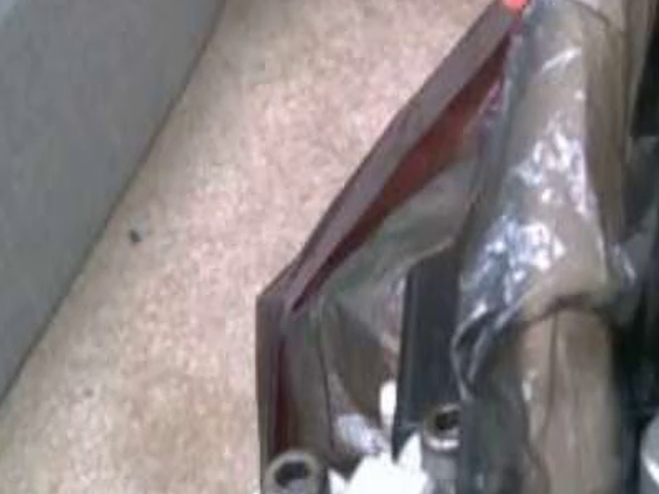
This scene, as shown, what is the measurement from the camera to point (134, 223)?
28.29 inches

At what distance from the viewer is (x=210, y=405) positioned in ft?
1.953

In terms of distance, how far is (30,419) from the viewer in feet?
2.021

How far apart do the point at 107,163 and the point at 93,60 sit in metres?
0.068

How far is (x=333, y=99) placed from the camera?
77.2 centimetres

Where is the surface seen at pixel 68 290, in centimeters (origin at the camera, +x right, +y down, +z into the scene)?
(-20.0, 2.5, 67.8)

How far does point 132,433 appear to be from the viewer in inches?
23.32

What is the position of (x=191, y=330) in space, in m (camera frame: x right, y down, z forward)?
(-0.100, 0.046, 0.638)

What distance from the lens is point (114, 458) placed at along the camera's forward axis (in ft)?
1.916

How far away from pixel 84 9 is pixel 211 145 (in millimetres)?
151

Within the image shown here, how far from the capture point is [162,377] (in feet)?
2.025

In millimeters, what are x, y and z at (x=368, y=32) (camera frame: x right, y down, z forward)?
(40, -163, 824)

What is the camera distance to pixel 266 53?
83.0 centimetres

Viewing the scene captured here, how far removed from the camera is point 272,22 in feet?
2.836

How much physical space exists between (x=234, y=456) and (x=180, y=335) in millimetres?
104
